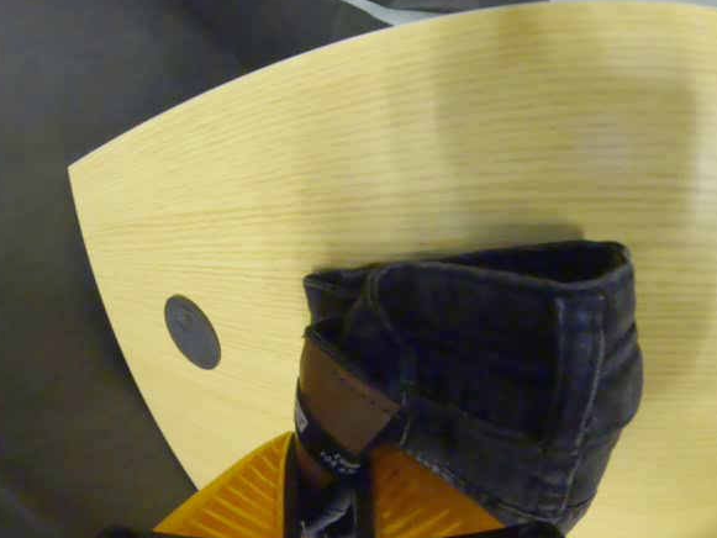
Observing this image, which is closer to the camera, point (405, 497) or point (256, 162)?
point (405, 497)

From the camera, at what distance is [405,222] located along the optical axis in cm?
13.9

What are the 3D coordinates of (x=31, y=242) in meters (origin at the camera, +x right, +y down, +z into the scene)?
(-0.257, -0.025, 0.234)

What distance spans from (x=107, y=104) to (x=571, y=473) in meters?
0.402

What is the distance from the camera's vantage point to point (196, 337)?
9.09 inches

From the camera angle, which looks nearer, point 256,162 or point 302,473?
point 302,473

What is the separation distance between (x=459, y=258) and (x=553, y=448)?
74 mm

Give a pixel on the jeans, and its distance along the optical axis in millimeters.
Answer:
(506, 360), 94 millimeters

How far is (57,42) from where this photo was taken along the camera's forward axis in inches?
8.13

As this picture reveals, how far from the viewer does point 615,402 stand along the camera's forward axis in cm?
8.0

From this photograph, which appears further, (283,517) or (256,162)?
(256,162)

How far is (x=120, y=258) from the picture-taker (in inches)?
9.77

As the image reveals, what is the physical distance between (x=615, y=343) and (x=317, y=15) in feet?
2.446

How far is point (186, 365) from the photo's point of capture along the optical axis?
0.254 metres

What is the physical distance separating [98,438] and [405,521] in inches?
13.98

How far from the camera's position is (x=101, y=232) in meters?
0.251

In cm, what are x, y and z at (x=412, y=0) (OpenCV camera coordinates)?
(13.0, -63.3, 64.3)

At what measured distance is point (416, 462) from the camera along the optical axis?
10.8 centimetres
